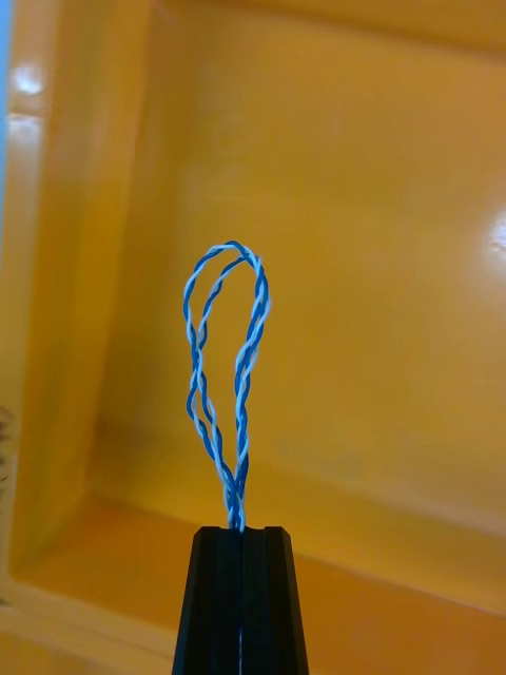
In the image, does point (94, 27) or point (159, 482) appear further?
point (159, 482)

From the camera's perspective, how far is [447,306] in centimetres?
20.0

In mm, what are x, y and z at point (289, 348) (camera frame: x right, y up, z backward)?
(23, -6, -215)

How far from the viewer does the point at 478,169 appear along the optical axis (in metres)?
0.18

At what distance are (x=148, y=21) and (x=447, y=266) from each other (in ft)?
0.59

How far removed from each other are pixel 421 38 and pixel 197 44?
9.8 cm

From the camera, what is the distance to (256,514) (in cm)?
24.1

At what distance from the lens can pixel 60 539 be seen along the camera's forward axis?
219mm

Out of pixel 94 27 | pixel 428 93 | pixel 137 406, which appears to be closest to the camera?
pixel 94 27

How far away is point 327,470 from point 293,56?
20.5 centimetres

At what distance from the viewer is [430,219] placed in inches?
7.58

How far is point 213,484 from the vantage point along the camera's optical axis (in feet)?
0.79

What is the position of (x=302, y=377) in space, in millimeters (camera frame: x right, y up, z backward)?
(30, -21, -218)

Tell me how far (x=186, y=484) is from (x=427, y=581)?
0.15m

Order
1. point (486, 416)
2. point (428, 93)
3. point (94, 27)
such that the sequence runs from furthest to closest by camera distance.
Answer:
point (486, 416) > point (428, 93) > point (94, 27)

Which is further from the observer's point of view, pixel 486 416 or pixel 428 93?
pixel 486 416

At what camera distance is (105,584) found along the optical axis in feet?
0.67

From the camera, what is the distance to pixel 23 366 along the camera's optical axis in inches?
6.58

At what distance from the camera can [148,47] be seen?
0.629ft

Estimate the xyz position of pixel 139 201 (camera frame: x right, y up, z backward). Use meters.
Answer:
(-0.053, 0.068, -0.209)

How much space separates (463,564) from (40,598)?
0.727 ft

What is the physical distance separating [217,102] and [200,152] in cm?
2.3

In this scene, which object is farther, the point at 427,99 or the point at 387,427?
the point at 387,427
